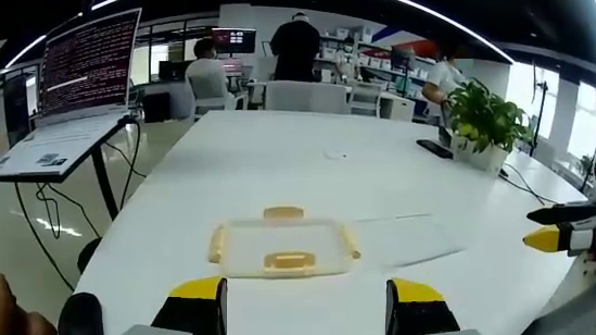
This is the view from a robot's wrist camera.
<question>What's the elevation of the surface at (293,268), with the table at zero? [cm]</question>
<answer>roughly 1.7 cm</answer>
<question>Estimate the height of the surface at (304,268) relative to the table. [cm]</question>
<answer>roughly 1.6 cm</answer>
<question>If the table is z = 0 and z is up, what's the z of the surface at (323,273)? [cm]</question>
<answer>roughly 0.0 cm</answer>
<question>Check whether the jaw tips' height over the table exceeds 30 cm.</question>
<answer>no</answer>
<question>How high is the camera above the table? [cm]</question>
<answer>roughly 23.3 cm</answer>
